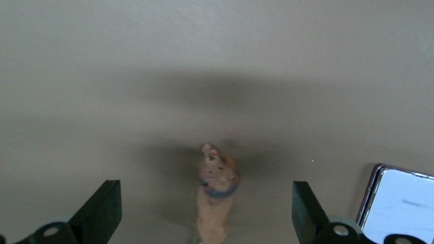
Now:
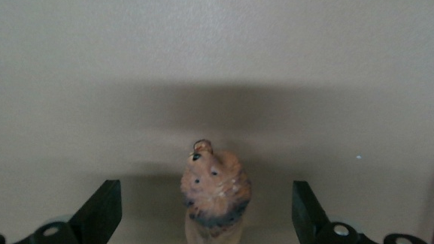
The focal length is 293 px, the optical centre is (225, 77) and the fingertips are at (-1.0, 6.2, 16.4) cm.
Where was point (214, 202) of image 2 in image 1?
[220, 184]
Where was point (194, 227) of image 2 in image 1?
[205, 198]
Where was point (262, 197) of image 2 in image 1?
[246, 184]
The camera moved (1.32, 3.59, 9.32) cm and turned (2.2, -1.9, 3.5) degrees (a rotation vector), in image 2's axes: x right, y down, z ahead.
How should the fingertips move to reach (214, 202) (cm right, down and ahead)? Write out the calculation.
Same point in image 1: (220, 184)
Lens distortion: small
Without the rotation = (220, 184) rotated by (-2.2, 1.9, -3.5) degrees = (237, 197)
Shift in x = 237 - 214 = 23 px
Pixels from centre = 237 - 225 = 12 px
Depth = (focal length * move right - pixels from centre * move ahead) / shift = (293 * 1.32 - 12 * 9.32) / 23 = (386.76 - 111.84) / 23 = 274.92 / 23 = 12.0 cm
Right of the camera = (x - centre x) * depth / focal length = (214 - 225) * 12.0 / 293 = -0.5 cm
Down from the camera = (y - centre y) * depth / focal length = (202 - 77) * 12.0 / 293 = 5.1 cm
From the fingertips = (right, down, depth) - fingertips = (-0.5, 5.1, 12.0) - (-1.0, 6.2, 16.4) = (0.5, -1.1, -4.4) cm
Would the fingertips close on that exact spot? maybe
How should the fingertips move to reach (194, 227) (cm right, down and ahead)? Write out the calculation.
Same point in image 1: (205, 198)
Lens distortion: small
Without the rotation = (205, 198) rotated by (-2.2, 1.9, -3.5) degrees = (222, 212)
Shift in x = 222 - 194 = 28 px
Pixels from centre = 222 - 225 = -3 px
Depth = (focal length * move right - pixels from centre * move ahead) / shift = (293 * 1.32 - (-3) * 9.32) / 28 = (386.76 - (-27.96)) / 28 = 414.72 / 28 = 14.8 cm
Right of the camera = (x - centre x) * depth / focal length = (194 - 225) * 14.8 / 293 = -1.6 cm
Down from the camera = (y - centre y) * depth / focal length = (227 - 77) * 14.8 / 293 = 7.6 cm
From the fingertips = (right, down, depth) - fingertips = (-1.6, 7.6, 14.8) - (-1.0, 6.2, 16.4) = (-0.6, 1.4, -1.6) cm
Would the fingertips close on that exact spot? maybe
